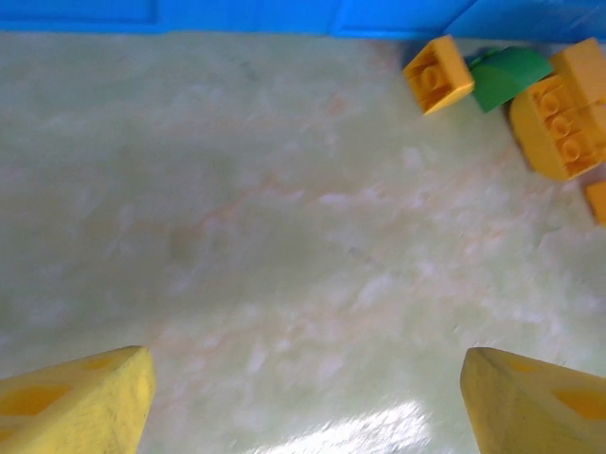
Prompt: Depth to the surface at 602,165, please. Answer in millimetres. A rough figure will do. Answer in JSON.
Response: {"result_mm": 268}

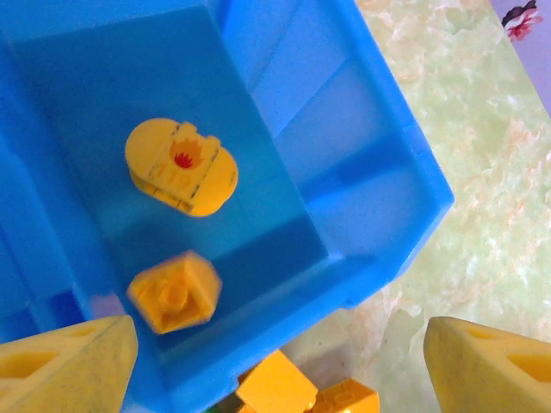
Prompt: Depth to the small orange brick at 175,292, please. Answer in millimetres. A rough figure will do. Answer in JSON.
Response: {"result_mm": 166}

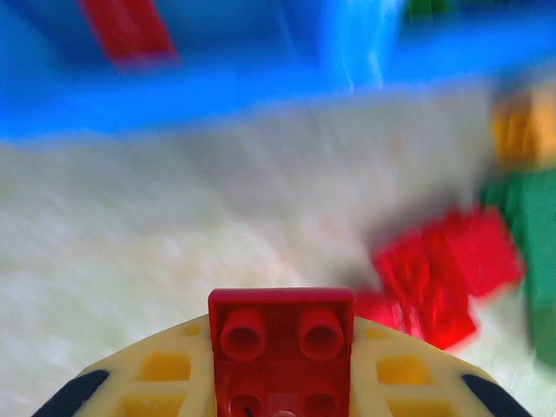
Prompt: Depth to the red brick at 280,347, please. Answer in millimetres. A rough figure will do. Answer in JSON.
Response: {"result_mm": 75}

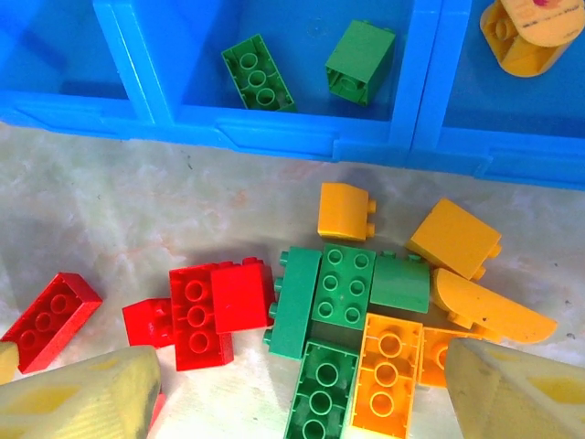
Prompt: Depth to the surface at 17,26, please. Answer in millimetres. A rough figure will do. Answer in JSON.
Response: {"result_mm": 265}

